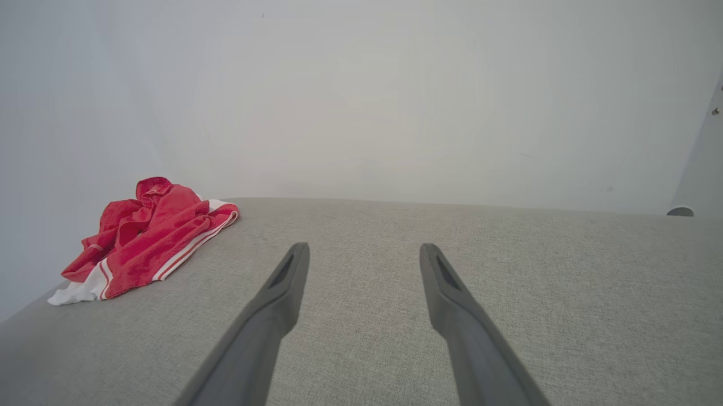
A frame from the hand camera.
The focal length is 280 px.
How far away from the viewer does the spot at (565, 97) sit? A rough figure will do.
approx. 47 cm
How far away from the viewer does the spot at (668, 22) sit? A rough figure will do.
approx. 37 cm
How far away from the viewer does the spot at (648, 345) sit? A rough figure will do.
approx. 19 cm
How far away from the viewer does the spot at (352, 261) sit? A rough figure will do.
approx. 32 cm
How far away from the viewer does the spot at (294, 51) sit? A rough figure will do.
approx. 58 cm
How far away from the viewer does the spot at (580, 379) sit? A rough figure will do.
approx. 18 cm
